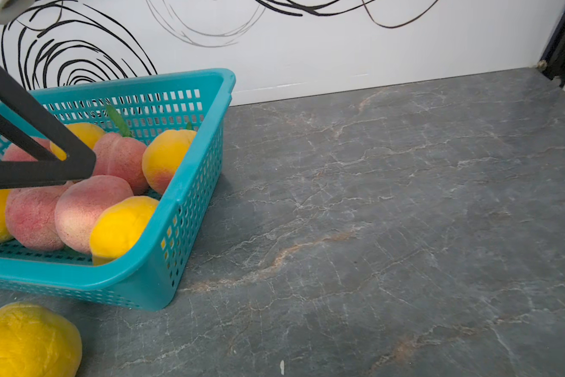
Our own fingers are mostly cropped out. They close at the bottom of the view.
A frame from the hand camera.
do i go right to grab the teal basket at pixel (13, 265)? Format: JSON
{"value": false}

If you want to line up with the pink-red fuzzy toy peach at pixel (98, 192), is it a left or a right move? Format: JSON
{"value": "left"}

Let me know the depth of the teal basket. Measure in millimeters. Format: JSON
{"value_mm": 174}

